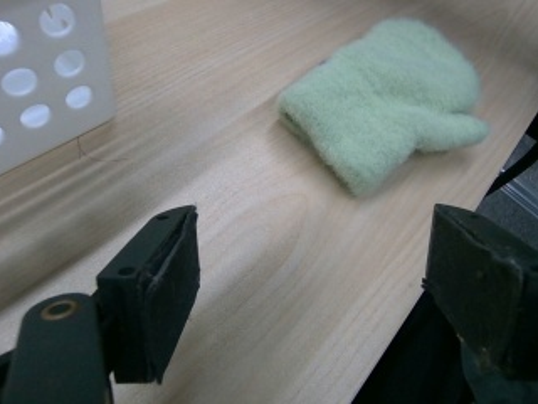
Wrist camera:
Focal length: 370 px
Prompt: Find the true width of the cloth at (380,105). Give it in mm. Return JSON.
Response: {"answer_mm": 61}

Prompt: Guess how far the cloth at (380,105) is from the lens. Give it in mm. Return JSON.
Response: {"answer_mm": 164}

